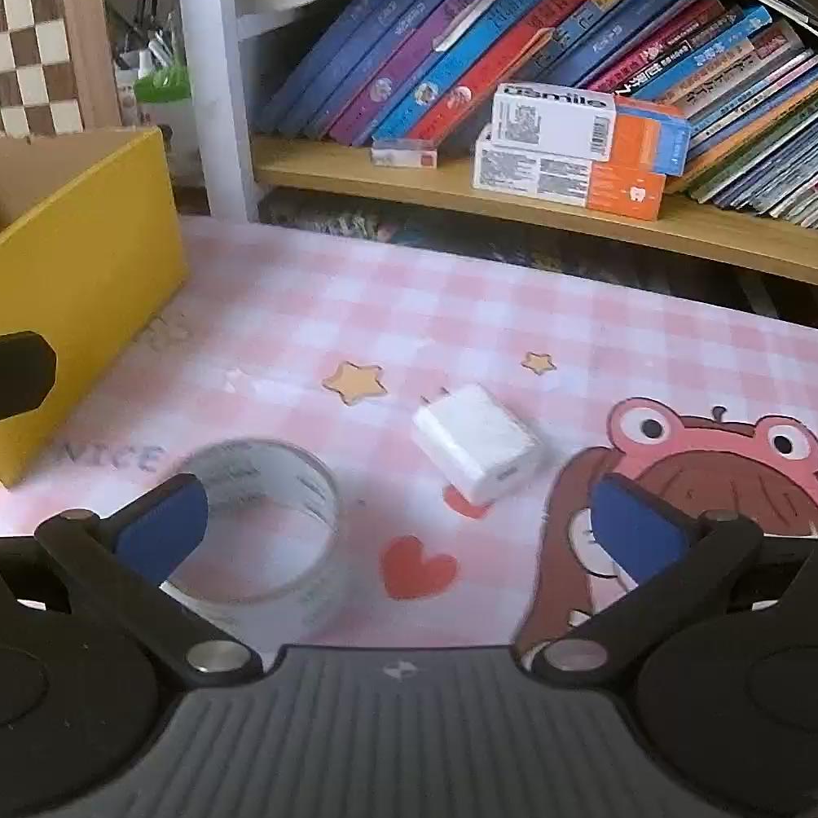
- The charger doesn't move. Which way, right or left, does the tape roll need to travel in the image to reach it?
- Right.
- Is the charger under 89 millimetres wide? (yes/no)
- Yes.
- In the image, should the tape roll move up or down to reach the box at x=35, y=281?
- Up.
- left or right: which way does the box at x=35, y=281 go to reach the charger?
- Right.
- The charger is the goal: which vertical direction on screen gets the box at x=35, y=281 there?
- Down.
